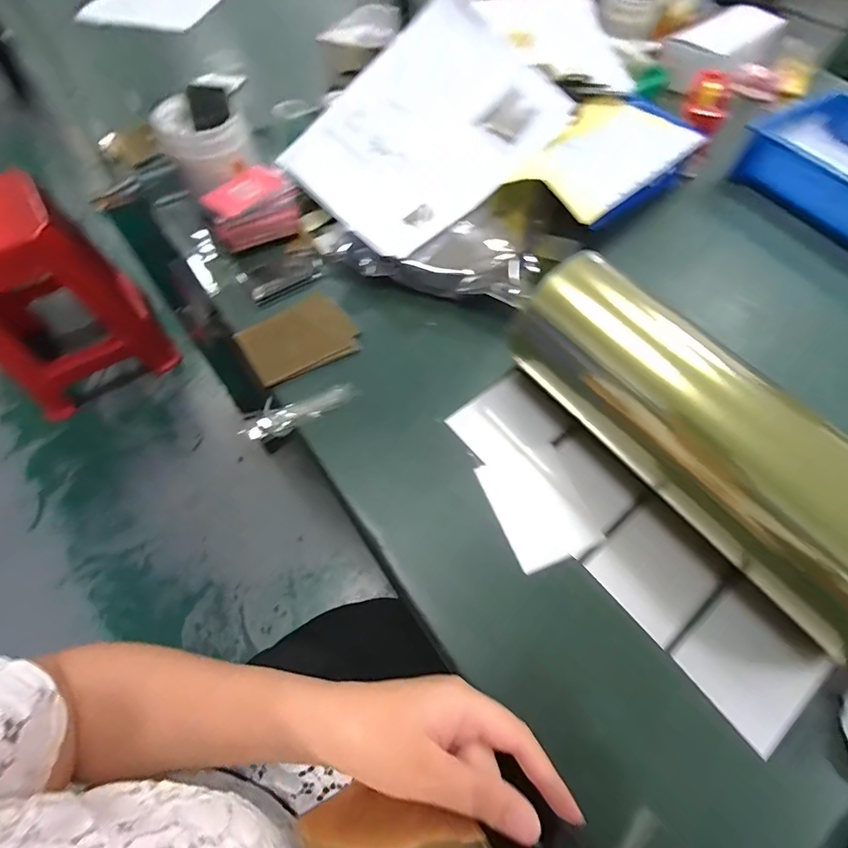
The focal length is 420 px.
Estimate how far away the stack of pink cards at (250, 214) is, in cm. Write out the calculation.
Opposite edges: (210, 229), (297, 191)
Physical size ~ 11.5 cm
Size in pixels = sqrt((297 - 210)**2 + (229 - 191)**2) = 95 px
Distance = focal length * physical size / size in pixels = 420 * 11.5 / 95 = 50.8 cm
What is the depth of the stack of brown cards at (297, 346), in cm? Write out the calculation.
Opposite edges: (251, 367), (349, 316)
Physical size ~ 12.1 cm
Size in pixels = sqrt((349 - 251)**2 + (367 - 316)**2) = 110 px
Distance = focal length * physical size / size in pixels = 420 * 12.1 / 110 = 46.2 cm
